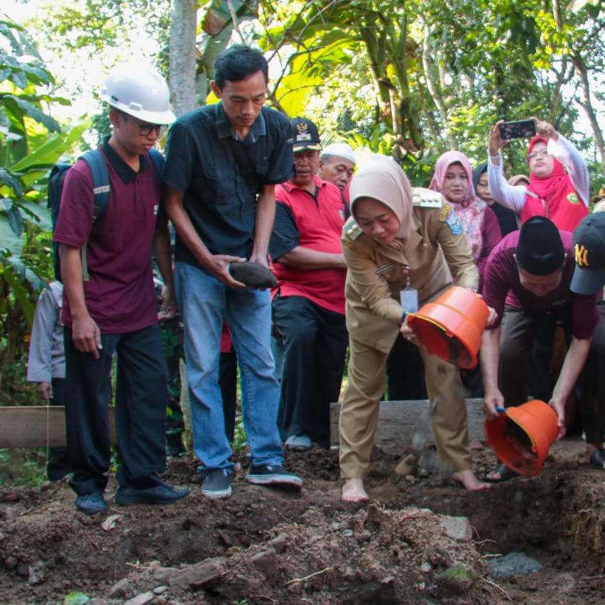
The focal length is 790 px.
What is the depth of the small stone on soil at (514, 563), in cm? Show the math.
Opposite edges: (489, 571), (541, 563)
True span ≈ 26.9 cm
Apparent span = √((541 - 489)² + (571 - 563)²) = 53 px
Distance from the camera = focal length · true span / apparent span = 790 · 26.9 / 53 = 401.0 cm
